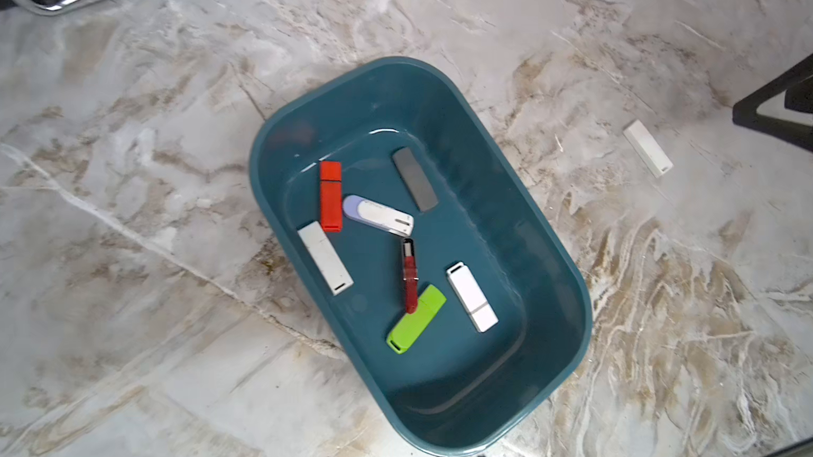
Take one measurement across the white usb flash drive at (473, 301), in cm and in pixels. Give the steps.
Physical span ≈ 5.6 cm
Opposite edges: (453, 265), (489, 328)
Apparent span = √((489 - 453)² + (328 - 265)²) = 73 px
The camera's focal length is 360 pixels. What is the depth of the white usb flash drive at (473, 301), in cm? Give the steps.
Distance = focal length · physical span / apparent span = 360 · 5.6 / 73 = 27.6 cm
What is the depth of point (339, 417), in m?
0.267
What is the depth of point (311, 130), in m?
0.259
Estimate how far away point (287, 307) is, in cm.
27.4
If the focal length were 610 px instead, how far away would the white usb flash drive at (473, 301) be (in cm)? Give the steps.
Distance = focal length · physical span / apparent span = 610 · 5.6 / 73 = 46.8 cm
